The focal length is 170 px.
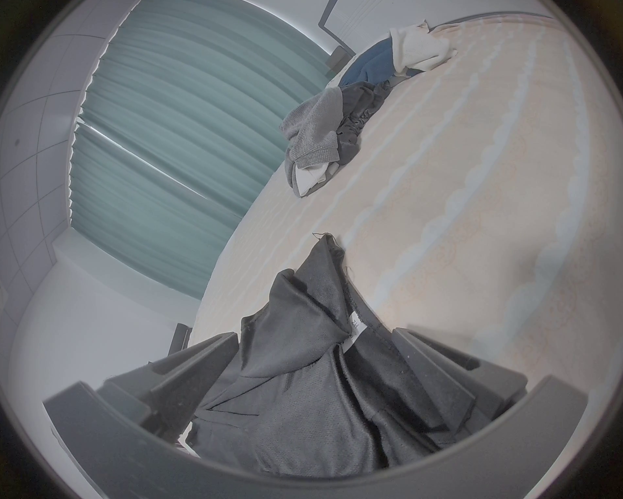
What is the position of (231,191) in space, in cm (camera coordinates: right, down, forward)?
(-77.2, -55.3, 148.6)

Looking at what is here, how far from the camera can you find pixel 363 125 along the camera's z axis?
0.31m

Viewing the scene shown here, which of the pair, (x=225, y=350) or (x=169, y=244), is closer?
(x=225, y=350)

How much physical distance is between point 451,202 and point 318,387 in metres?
0.17

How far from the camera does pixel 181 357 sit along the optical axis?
0.05 meters

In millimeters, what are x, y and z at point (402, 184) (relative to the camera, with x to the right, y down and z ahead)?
(93, -66, 154)

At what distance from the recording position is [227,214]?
5.288 ft

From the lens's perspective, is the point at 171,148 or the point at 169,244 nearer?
the point at 171,148

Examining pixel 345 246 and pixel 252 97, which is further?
pixel 252 97

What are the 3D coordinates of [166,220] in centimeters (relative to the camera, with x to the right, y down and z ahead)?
(-159.0, -31.3, 148.8)

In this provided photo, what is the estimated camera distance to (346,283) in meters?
0.15

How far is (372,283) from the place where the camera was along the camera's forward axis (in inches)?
5.30

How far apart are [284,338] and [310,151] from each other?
0.28 m

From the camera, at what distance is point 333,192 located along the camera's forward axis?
0.26 metres

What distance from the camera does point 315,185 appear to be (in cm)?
31.2

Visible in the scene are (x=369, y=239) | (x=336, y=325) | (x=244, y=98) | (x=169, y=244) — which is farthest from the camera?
(x=169, y=244)

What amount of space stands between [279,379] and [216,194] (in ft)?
5.66

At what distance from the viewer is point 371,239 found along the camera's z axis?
0.16 m

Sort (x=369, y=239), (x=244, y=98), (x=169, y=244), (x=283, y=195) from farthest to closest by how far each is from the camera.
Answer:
(x=169, y=244)
(x=244, y=98)
(x=283, y=195)
(x=369, y=239)

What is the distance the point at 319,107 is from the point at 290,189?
0.849 ft

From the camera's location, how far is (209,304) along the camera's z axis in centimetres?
74.1

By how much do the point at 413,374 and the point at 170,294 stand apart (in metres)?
2.90

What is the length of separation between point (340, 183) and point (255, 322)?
0.25 meters
